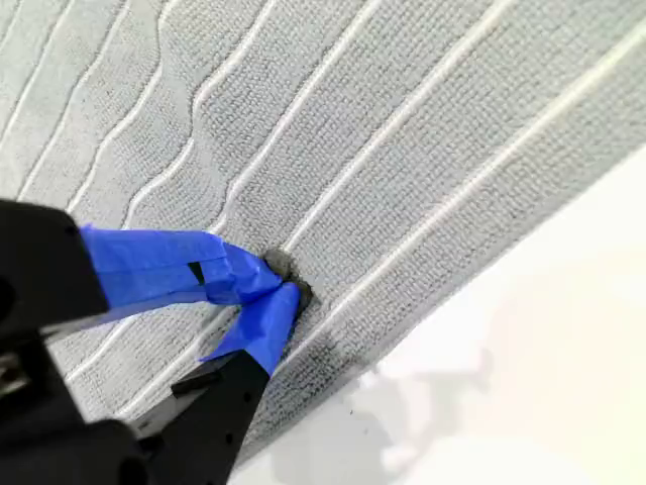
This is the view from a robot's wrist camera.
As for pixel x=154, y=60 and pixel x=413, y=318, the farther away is pixel x=154, y=60.
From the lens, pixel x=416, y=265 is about 0.128 metres away.
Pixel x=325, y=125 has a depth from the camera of 0.137 metres.
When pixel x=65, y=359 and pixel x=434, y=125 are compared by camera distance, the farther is pixel x=65, y=359.
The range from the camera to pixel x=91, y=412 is 0.191 metres.
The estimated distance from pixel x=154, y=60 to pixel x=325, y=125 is 0.073 metres.
